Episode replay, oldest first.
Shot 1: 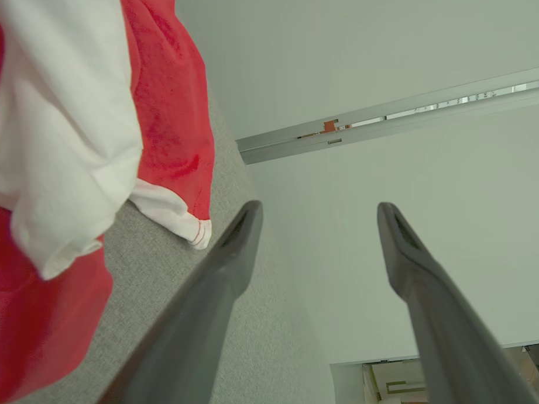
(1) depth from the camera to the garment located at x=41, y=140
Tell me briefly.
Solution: Close to 10.8 centimetres.
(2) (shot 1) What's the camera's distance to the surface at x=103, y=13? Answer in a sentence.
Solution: It's about 12.0 centimetres away.
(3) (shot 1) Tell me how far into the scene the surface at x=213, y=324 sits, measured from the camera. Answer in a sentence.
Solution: The camera is 7.0 centimetres from the surface at x=213, y=324.
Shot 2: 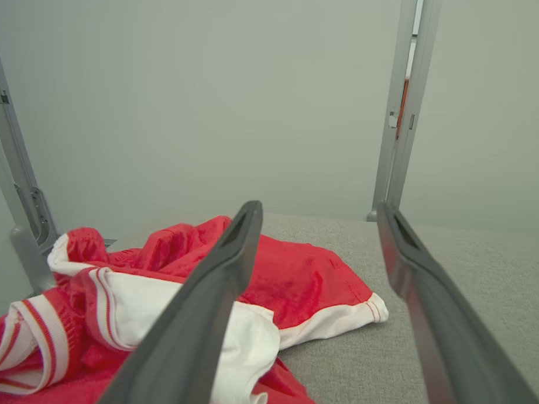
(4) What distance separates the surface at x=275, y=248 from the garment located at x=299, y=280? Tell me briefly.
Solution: Roughly 3.9 centimetres.
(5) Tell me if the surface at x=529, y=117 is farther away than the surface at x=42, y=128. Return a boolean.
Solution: False
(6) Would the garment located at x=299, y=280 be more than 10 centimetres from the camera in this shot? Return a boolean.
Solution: True
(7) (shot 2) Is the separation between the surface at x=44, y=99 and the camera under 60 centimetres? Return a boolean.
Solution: False
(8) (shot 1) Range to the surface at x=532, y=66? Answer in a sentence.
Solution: That's 52.8 centimetres.
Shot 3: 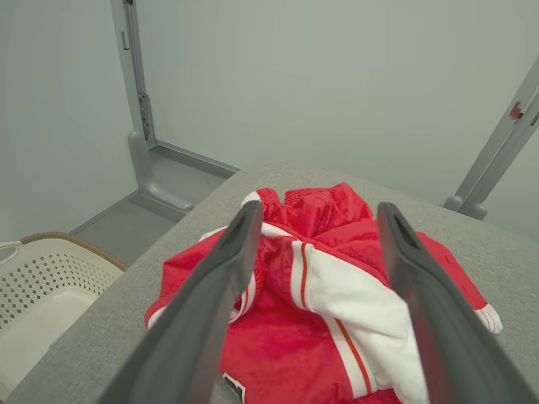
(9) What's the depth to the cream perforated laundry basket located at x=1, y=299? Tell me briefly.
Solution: Somewhere near 58.1 centimetres.
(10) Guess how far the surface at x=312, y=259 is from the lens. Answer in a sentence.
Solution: Its depth is about 20.6 centimetres.
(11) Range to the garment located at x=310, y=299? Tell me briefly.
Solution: Roughly 20.7 centimetres.
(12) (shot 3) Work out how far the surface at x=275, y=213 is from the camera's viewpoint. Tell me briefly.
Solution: Somewhere near 24.6 centimetres.
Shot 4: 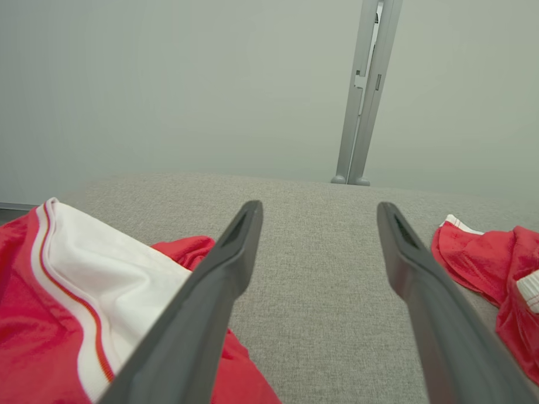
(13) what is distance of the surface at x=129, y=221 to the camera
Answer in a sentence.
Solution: That's 33.7 centimetres.
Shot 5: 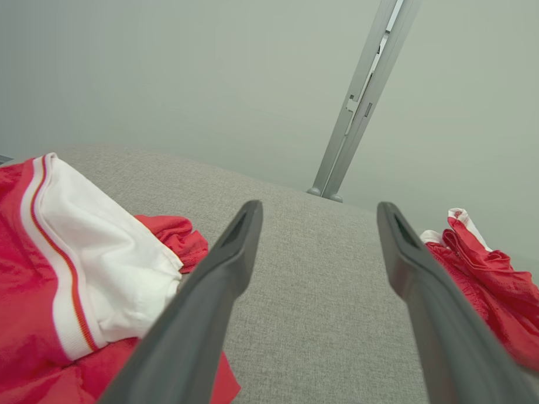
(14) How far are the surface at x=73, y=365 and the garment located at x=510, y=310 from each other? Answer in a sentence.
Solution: They're about 35.6 centimetres apart.
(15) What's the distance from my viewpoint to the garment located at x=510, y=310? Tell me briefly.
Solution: Roughly 25.4 centimetres from the viewpoint.
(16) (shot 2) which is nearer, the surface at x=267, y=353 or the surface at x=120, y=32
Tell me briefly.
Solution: the surface at x=267, y=353
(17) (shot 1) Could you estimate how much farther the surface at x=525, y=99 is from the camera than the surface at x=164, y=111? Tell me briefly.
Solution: Just about 37.4 centimetres.
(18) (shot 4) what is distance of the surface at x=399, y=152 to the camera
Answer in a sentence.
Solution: The camera is 69.3 centimetres from the surface at x=399, y=152.
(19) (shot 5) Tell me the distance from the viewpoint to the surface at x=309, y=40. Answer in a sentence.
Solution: I'd estimate 61.5 centimetres.
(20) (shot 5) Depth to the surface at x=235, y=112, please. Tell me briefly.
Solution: Close to 71.4 centimetres.
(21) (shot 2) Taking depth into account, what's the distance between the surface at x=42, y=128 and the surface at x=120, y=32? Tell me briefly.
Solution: Estimated: 36.1 centimetres.
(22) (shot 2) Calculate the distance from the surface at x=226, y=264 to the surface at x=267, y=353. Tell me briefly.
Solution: Around 13.3 centimetres, point to point.
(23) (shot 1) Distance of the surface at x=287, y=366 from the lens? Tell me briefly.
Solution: Maybe 42.6 centimetres.
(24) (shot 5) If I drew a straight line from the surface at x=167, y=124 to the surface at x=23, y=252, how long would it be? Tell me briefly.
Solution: Somewhere around 60.0 centimetres.
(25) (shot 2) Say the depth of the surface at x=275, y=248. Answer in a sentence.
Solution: The depth is 28.6 centimetres.
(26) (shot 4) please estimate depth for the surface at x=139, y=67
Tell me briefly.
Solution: Somewhere near 66.4 centimetres.
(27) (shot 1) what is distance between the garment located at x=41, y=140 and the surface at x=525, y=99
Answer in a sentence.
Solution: It's about 83.1 centimetres.
